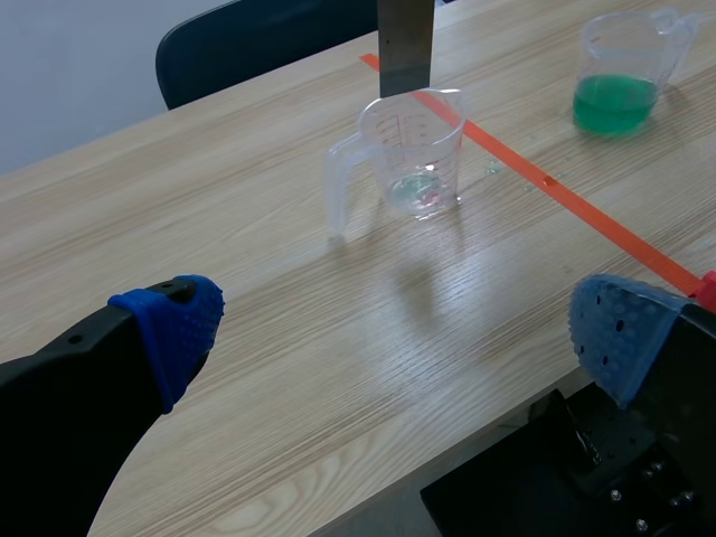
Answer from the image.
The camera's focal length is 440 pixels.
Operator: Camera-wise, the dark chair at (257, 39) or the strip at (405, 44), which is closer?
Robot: The strip
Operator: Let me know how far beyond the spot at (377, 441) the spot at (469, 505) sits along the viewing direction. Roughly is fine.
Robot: 175 millimetres
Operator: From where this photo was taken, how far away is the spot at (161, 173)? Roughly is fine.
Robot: 528 millimetres
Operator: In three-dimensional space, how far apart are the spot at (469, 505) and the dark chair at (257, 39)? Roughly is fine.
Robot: 697 millimetres
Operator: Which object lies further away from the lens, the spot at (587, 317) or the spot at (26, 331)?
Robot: The spot at (26, 331)
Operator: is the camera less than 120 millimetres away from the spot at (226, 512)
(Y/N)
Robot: N
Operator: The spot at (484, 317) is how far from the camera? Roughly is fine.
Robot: 336 millimetres
